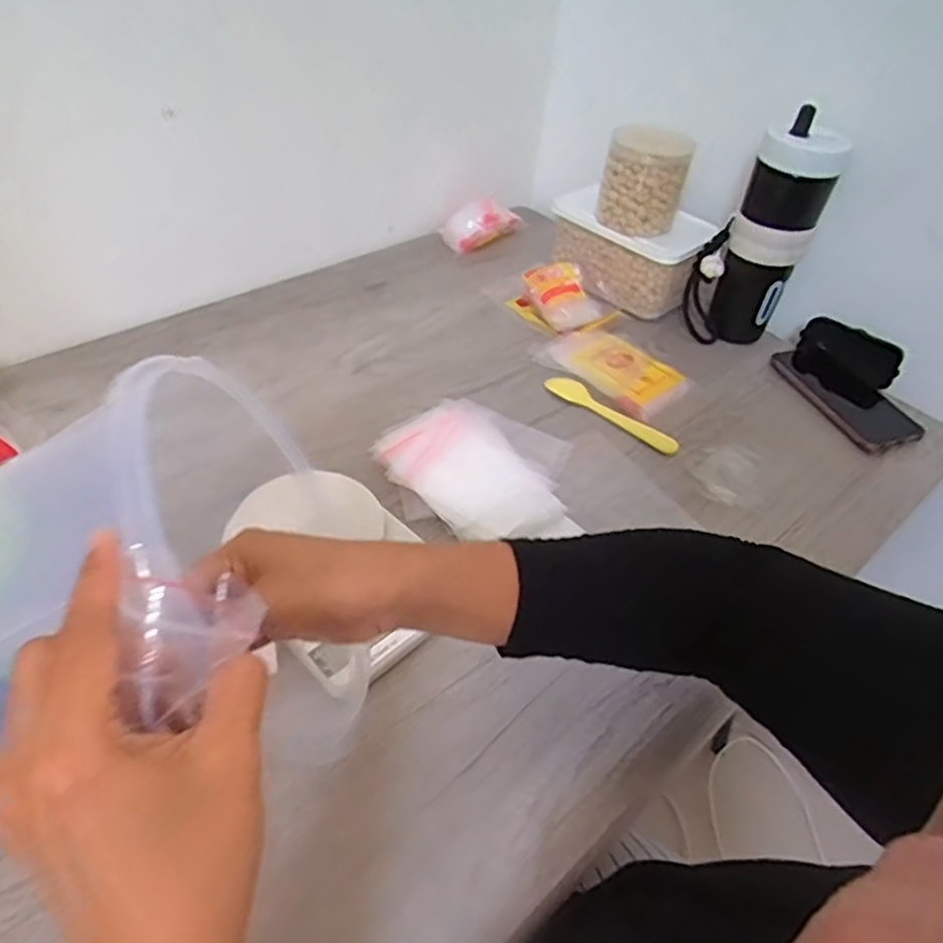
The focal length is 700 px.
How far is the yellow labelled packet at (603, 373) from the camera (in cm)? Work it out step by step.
Edge pixels: (557, 336), (672, 401)
True span: about 14.7 cm
Apparent span = sqrt((672 - 557)^2 + (401 - 336)^2) = 132 px
Depth = focal length * true span / apparent span = 700 * 14.7 / 132 = 78.0 cm
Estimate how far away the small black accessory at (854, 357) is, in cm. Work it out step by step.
Edge pixels: (799, 332), (898, 375)
True span: about 12.6 cm
Apparent span = sqrt((898 - 799)^2 + (375 - 332)^2) = 108 px
Depth = focal length * true span / apparent span = 700 * 12.6 / 108 = 81.7 cm
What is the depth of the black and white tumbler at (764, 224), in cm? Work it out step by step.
Edge pixels: (815, 107), (694, 339)
True span: about 29.5 cm
Apparent span = sqrt((815 - 694)^2 + (339 - 107)^2) = 262 px
Depth = focal length * true span / apparent span = 700 * 29.5 / 262 = 78.8 cm
